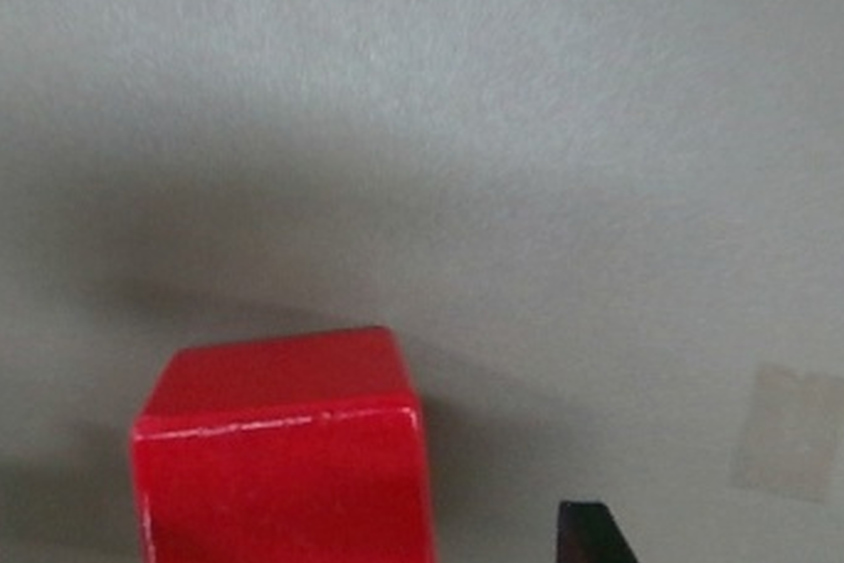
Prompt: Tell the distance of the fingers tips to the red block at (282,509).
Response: Around 3 mm to the red block at (282,509).

